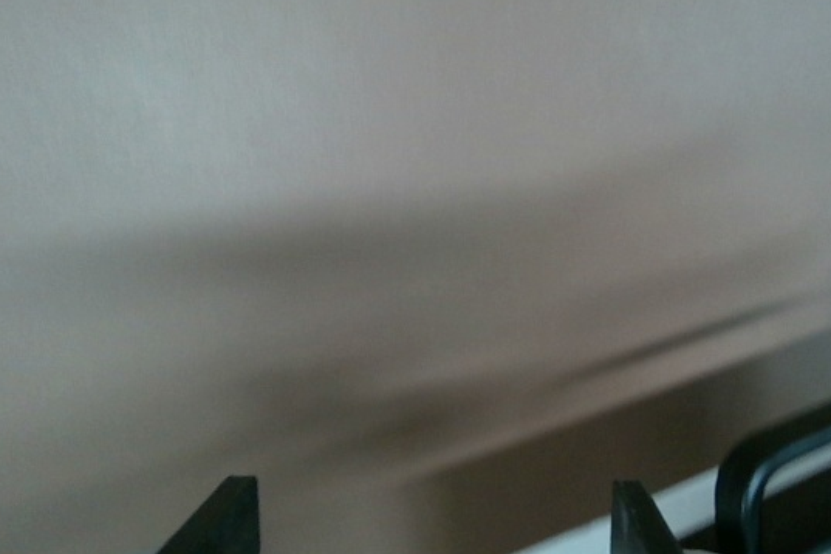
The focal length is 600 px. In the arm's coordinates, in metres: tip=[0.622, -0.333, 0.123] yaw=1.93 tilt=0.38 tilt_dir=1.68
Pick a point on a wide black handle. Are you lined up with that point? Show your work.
Wide black handle: pixel (777, 444)
Spot straight below the gripper: (351, 349)
Gap right in the picture ≈ 0.112 m
Gap up in the picture ≈ -0.004 m
Picture right, in the arm's axes = (cos(yaw), sin(yaw)) = (cos(1.93), sin(1.93)) = (-0.352, 0.936)
Picture up, in the arm's axes = (-sin(yaw), cos(yaw)) = (-0.936, -0.352)
Move = gap right × picture right + gap up × picture up = 0.112 × (-0.352, 0.936) + (-0.004) × (-0.936, -0.352) = (-0.036, 0.106) m
Goal = tip + move = (0.622, -0.333) + (-0.036, 0.106) = (0.586, -0.227) m
Distance to move = √((-0.036)² + 0.106²) = 0.112 m
Lined up (within 0.02 m)? 0.112 ≥ 0.02, so no
